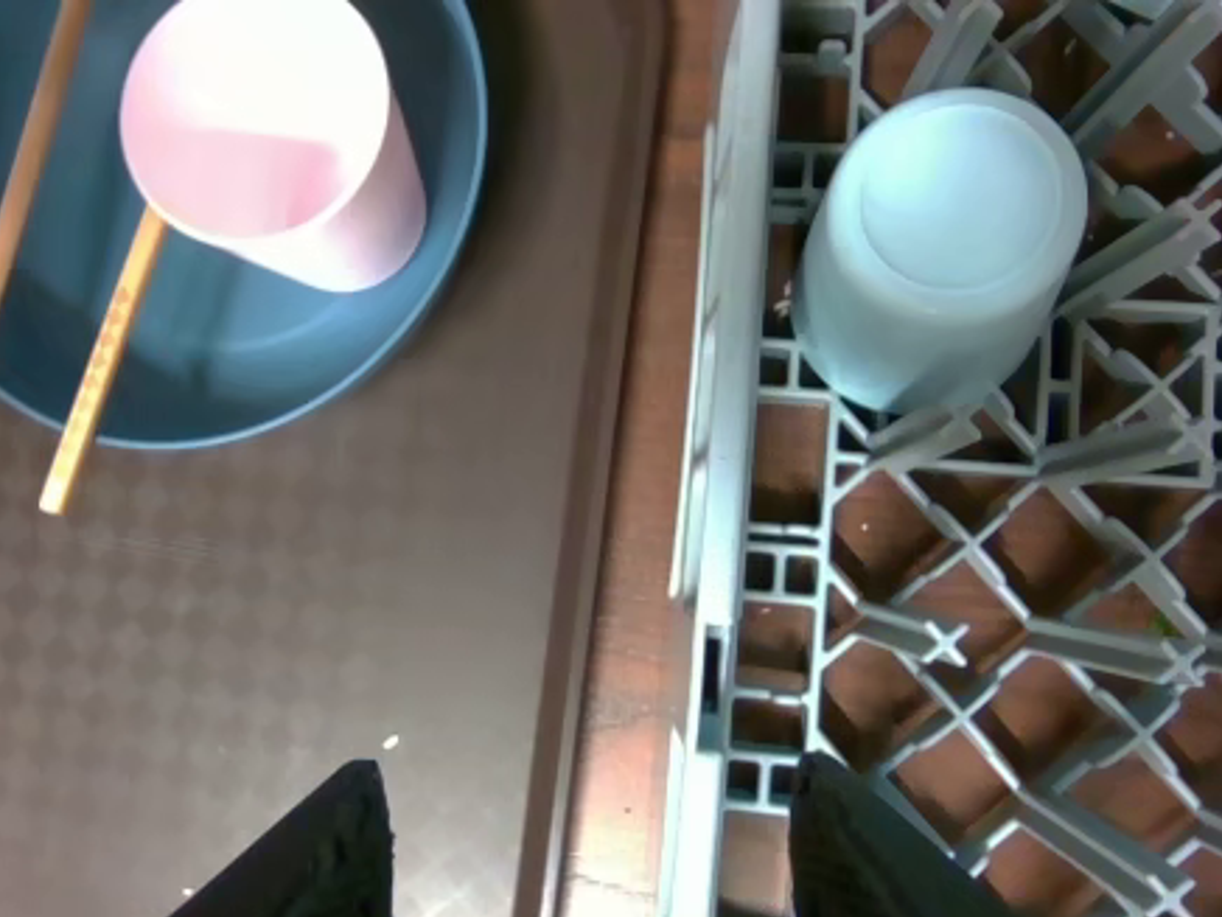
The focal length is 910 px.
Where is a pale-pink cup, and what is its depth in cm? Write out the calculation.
Location: (270, 152)
Edge pixels: (124, 145), (410, 145)
Size in pixels = 410 - 124 = 286 px
Actual size: about 7.7 cm
Distance from the camera = focal length * actual size / size in pixels = 910 * 7.7 / 286 = 24.5 cm
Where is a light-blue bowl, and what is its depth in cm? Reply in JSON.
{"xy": [256, 346], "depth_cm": 32.9}
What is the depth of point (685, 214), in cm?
31.6
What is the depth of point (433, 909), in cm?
31.0
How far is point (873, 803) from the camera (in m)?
0.08
